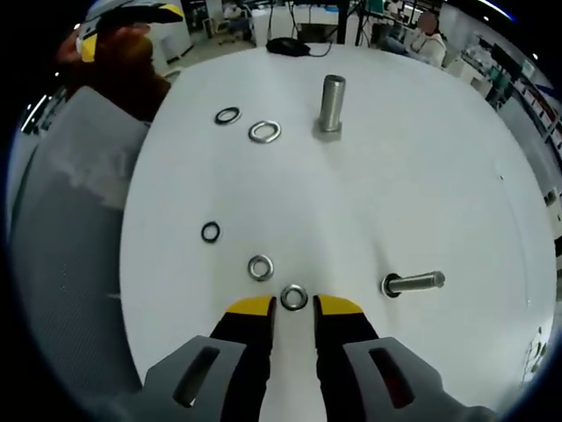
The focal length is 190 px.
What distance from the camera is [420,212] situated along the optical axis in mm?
144

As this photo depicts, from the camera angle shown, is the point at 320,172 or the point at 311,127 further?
the point at 311,127

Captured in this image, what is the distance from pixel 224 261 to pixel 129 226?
0.427 ft

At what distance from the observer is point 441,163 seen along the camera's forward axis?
0.168 m

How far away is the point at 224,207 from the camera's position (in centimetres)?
15.4

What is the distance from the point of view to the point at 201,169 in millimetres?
172

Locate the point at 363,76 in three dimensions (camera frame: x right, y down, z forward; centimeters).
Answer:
(13.6, -24.8, 24.8)

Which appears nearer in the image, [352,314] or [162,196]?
[352,314]

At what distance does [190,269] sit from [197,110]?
0.222 m

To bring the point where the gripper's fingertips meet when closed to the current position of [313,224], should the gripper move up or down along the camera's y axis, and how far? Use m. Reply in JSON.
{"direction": "up", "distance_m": 0.054}

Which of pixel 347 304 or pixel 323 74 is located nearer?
pixel 347 304

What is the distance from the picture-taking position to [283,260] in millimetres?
134

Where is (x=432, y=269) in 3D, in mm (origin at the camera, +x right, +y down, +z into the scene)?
(127, 48, 123)

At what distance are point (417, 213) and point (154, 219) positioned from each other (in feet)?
0.836

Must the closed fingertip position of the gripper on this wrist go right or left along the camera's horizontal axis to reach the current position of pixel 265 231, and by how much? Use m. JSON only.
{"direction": "left", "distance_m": 0.022}

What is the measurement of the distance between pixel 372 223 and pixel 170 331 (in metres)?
0.195

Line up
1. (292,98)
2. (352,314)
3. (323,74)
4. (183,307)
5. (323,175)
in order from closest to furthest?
(352,314) → (183,307) → (323,175) → (292,98) → (323,74)

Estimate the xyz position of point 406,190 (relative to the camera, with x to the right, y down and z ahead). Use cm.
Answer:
(11.4, -2.4, 15.4)

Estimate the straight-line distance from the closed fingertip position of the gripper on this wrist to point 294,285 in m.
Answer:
0.011

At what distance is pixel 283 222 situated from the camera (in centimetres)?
14.6

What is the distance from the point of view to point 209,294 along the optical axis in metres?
0.126

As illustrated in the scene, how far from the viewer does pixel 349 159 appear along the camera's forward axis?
0.554 feet

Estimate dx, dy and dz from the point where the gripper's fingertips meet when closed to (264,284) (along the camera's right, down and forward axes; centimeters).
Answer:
(-2.1, -1.1, 0.3)

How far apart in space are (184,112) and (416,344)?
395 mm

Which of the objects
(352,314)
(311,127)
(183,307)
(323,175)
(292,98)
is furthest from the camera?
(292,98)

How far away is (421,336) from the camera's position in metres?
0.101

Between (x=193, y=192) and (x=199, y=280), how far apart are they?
0.082 meters
